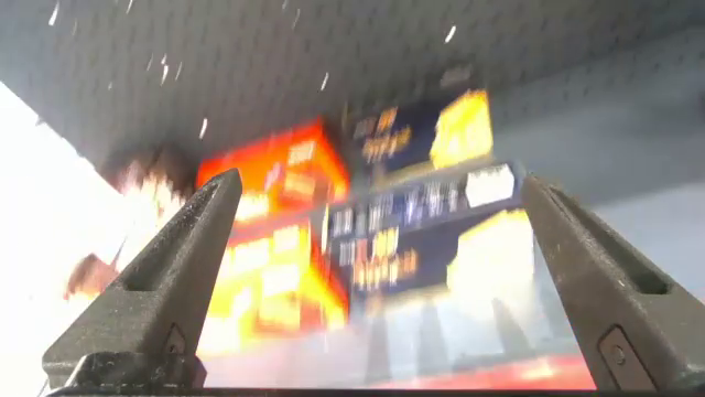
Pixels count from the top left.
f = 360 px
How far is point (163,254) from where the picture was taken in cm? Answer in JSON.

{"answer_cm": 8.0}

Quick one: depth of point (381,115) in cm? Answer in JSON.

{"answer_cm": 39.8}

Which of the two, point (39,35) or point (91,164), is further from the camera? Answer in JSON.

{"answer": "point (91,164)"}

